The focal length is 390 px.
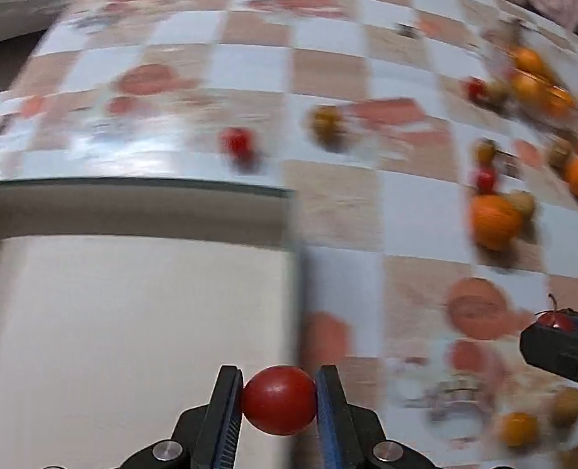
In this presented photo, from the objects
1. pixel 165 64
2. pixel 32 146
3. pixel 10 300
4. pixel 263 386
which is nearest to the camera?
pixel 263 386

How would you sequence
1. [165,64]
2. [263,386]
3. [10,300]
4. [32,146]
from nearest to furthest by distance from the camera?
[263,386] → [10,300] → [32,146] → [165,64]

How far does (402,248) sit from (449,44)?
0.848 feet

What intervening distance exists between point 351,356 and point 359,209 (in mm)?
93

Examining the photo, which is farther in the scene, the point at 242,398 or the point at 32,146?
the point at 32,146

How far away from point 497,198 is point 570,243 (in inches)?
3.85

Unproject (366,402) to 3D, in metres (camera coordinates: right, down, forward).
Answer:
(0.042, 0.090, 0.192)

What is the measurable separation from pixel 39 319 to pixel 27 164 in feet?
0.419

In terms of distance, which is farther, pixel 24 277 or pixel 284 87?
pixel 284 87

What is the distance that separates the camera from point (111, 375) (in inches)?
7.10

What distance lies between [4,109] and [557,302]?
1.566 feet

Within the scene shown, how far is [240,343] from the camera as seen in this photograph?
0.198m

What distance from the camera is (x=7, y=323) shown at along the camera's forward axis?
0.187 m

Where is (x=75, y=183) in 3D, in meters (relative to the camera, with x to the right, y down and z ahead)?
(-0.124, -0.033, 0.203)

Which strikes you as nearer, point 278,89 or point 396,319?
point 396,319

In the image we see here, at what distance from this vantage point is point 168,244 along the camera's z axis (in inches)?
8.68

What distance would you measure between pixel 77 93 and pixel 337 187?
0.748ft

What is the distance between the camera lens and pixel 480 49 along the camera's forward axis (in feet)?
1.171

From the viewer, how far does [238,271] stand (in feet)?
0.712

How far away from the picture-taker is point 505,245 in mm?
227

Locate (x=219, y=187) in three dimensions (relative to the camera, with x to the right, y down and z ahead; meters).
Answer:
(-0.037, -0.026, 0.206)

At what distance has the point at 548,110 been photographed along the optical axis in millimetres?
293

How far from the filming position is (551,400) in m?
0.198
